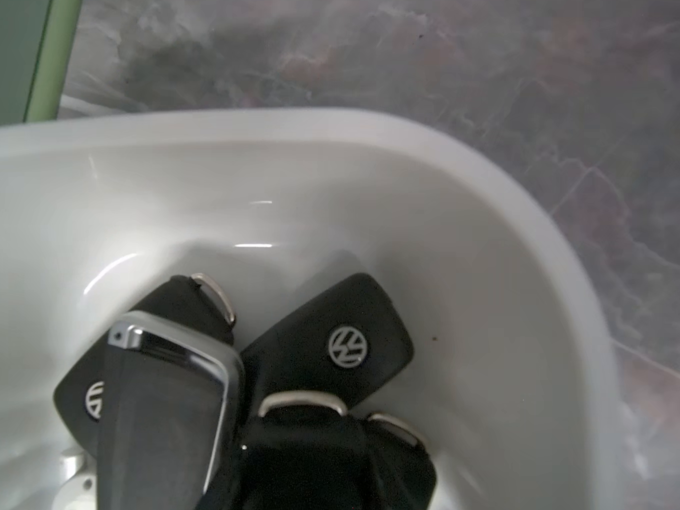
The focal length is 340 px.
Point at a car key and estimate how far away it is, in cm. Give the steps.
Pixel: (341, 346)
Opposite edges: (243, 411), (395, 311)
Size in pixels = √((395 - 243)² + (411 - 311)²) = 182 px
Physical size ≈ 5.5 cm
Depth = focal length × physical size / size in pixels = 340 × 5.5 / 182 = 10.3 cm
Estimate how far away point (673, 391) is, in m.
0.113
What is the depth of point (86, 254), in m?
0.116
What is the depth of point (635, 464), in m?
0.113
